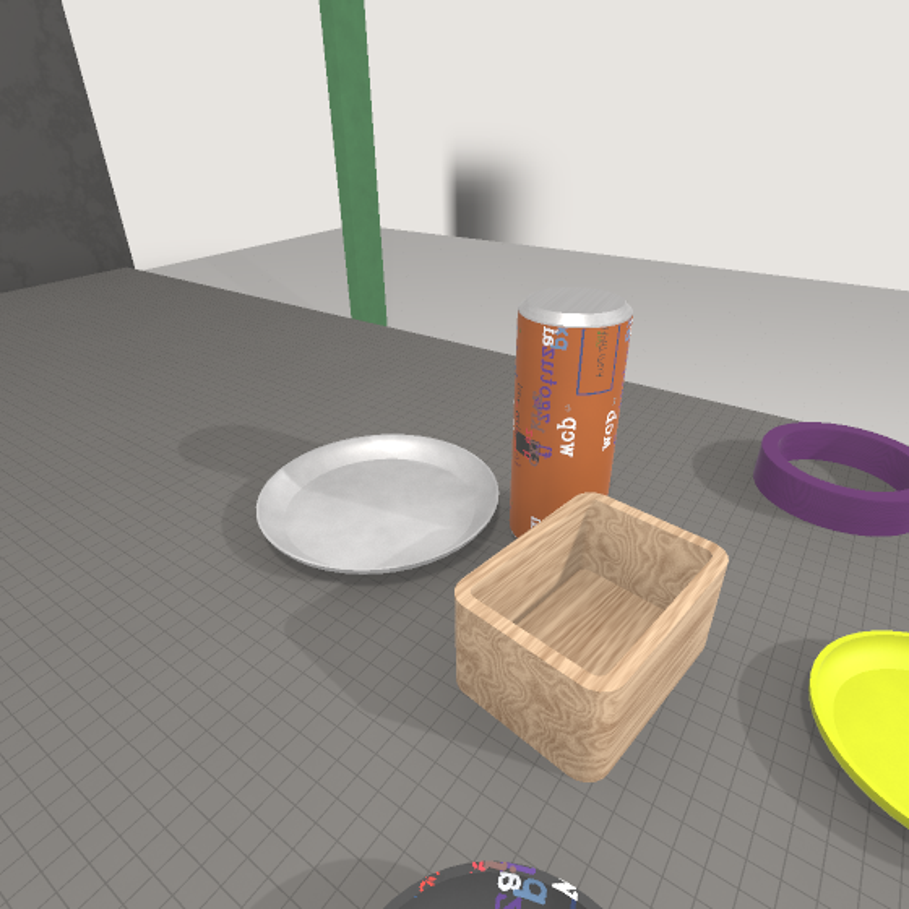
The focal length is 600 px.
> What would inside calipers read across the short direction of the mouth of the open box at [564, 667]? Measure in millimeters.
61
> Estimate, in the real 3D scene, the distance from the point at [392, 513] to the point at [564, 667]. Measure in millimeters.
176
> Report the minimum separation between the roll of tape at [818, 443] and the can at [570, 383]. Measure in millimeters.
112
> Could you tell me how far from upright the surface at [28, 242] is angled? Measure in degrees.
0
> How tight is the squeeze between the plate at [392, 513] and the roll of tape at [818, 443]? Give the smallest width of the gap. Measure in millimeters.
167
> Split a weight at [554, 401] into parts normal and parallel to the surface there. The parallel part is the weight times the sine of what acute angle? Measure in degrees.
90
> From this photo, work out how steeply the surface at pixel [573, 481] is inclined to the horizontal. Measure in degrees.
90
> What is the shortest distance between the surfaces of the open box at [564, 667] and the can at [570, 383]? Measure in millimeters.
9
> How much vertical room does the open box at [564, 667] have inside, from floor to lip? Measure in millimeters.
43
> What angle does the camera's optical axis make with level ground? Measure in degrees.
30
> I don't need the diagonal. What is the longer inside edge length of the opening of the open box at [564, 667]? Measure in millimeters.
88
